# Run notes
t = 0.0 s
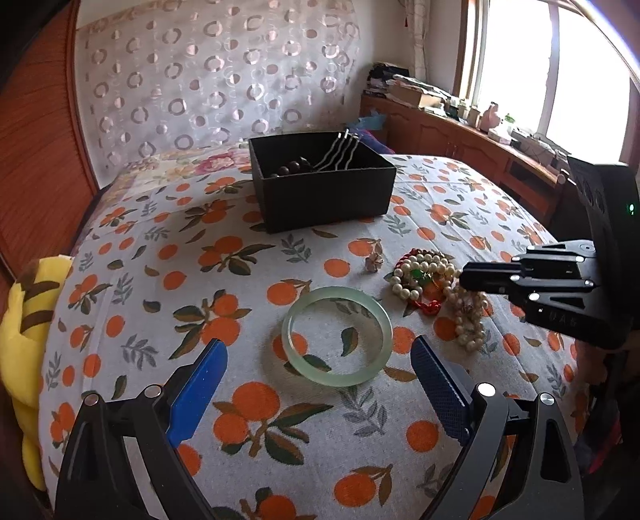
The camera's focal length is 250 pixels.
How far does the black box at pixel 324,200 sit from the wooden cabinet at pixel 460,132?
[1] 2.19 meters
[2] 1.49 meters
[2] 1.49 meters
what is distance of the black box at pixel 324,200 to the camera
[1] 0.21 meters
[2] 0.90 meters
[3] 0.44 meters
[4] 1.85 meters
[1] 0.21 meters
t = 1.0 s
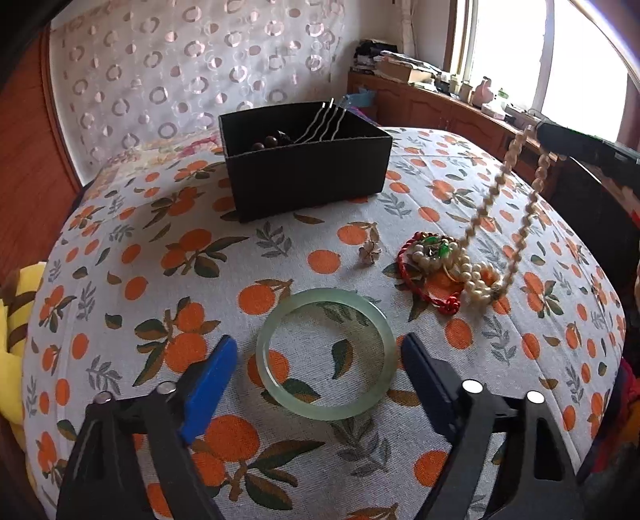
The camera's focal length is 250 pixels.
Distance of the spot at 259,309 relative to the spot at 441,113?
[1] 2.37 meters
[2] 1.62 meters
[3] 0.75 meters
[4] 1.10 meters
[2] 1.62 meters
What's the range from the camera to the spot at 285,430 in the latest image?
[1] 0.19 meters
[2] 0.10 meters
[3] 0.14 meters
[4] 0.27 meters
[2] 0.10 meters
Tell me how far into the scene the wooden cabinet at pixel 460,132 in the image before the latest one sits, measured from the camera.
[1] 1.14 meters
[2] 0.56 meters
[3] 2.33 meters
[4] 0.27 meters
[1] 1.14 meters
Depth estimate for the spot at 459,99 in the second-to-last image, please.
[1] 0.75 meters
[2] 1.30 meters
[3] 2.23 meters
[2] 1.30 meters
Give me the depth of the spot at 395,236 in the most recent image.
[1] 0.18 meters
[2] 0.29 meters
[1] 0.18 meters
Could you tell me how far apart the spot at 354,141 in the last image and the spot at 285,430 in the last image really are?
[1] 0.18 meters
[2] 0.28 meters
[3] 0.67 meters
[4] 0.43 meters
[1] 0.18 meters
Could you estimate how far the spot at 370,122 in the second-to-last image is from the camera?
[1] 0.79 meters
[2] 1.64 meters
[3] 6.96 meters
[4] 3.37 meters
[2] 1.64 meters
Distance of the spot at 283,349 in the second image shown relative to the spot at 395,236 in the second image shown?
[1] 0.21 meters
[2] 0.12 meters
[2] 0.12 meters
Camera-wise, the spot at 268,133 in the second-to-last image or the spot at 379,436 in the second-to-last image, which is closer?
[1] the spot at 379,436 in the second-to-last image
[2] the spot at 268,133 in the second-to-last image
[1] the spot at 379,436 in the second-to-last image
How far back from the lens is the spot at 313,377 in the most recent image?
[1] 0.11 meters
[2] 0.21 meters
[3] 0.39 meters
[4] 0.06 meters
[1] 0.11 meters
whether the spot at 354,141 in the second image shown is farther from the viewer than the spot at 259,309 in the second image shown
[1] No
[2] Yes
[2] Yes
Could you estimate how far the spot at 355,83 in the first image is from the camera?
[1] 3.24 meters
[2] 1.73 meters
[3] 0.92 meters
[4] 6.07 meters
[2] 1.73 meters
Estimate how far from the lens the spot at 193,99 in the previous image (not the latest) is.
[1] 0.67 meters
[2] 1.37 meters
[2] 1.37 meters
